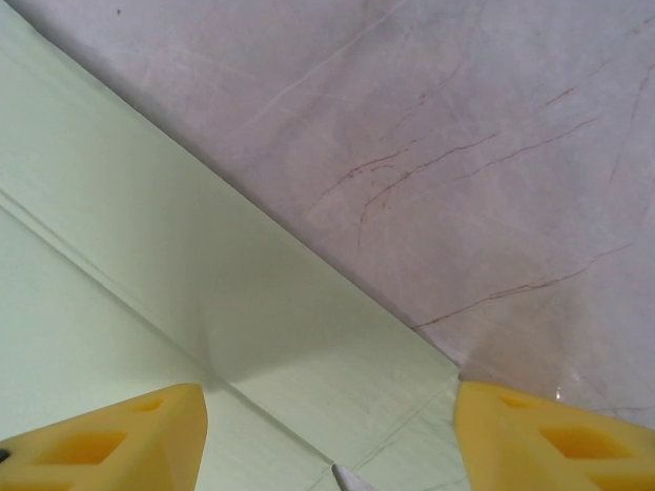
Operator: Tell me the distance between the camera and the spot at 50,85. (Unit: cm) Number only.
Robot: 8.9
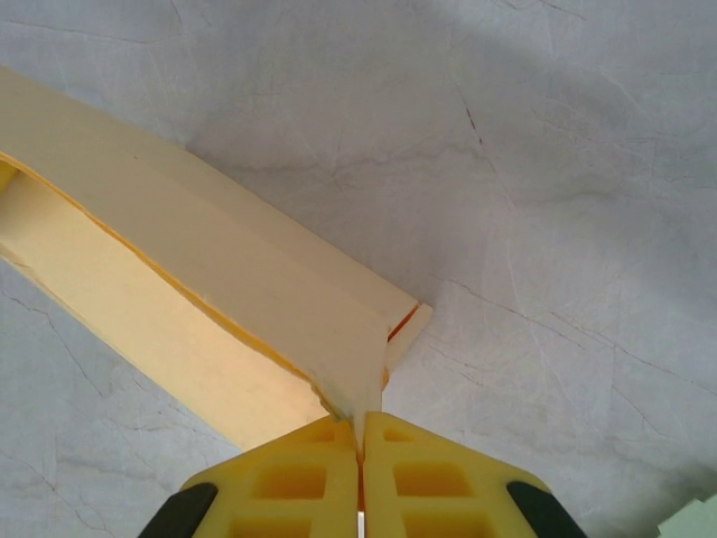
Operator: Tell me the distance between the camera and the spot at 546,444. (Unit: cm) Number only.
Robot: 19.5
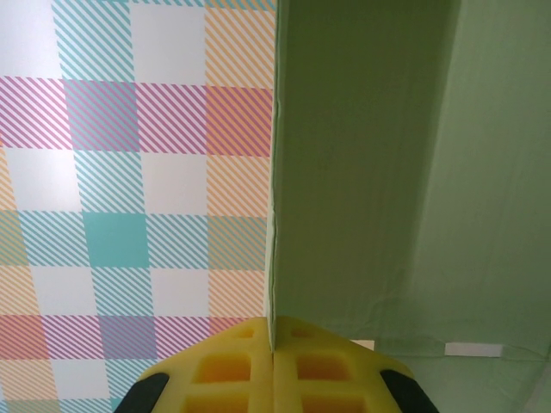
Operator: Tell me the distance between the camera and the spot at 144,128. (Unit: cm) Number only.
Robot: 43.8
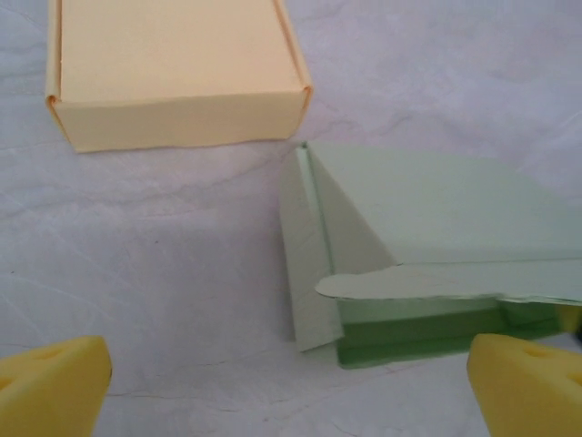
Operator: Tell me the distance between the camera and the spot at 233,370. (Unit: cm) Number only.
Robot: 18.6
